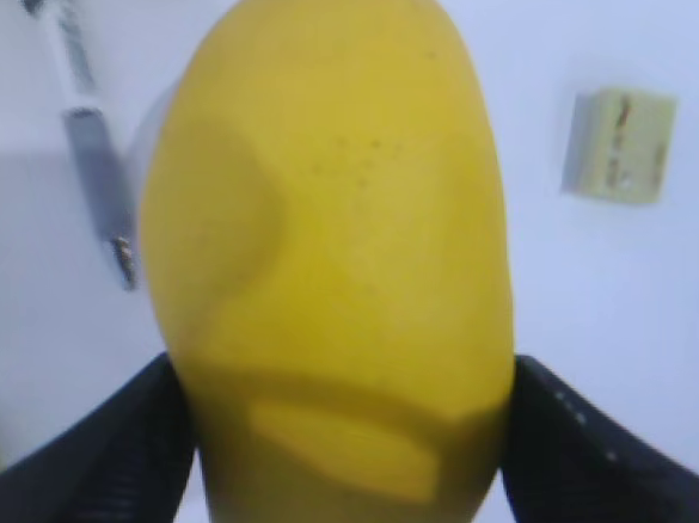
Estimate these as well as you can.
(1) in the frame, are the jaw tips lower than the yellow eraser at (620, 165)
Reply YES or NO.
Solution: YES.
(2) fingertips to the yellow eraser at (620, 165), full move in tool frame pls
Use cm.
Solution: 8.1 cm right, then 3.4 cm up, then 7.1 cm forward.
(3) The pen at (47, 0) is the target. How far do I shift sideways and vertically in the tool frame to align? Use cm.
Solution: 8.7 cm left, then 7.9 cm up.
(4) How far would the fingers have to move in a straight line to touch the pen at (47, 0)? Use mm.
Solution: Approx. 146 mm.
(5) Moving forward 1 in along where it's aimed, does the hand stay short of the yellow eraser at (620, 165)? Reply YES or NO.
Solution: YES.
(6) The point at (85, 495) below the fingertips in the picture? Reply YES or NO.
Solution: YES.
